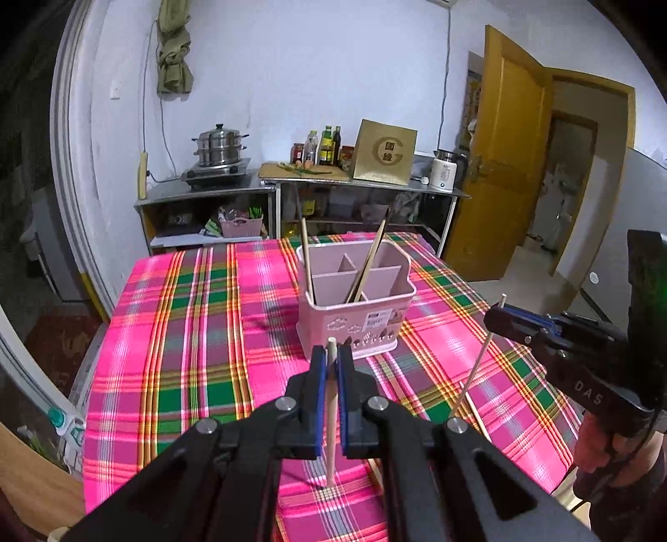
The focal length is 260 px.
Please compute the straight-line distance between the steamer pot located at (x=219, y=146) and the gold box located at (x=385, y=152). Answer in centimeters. A string stretched from the steamer pot located at (x=219, y=146) to the gold box located at (x=385, y=152) would measure 82.1 centimeters.
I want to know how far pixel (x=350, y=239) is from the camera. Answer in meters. Along the camera's viewing axis, pixel (x=350, y=239) is 0.681 meters out.
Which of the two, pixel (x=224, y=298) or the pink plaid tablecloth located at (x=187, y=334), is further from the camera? Seen from the camera, of pixel (x=224, y=298) and the pink plaid tablecloth located at (x=187, y=334) the further one is pixel (x=224, y=298).
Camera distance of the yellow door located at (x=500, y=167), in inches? Looking through the camera, the yellow door located at (x=500, y=167) is about 51.1 inches away.
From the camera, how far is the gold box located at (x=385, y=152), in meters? The range from the camera to the gold box located at (x=385, y=152) is 1.108 meters.
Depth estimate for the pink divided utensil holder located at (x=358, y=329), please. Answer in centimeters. Relative to the camera, the pink divided utensil holder located at (x=358, y=329) sits at a depth of 33.3 centimeters.
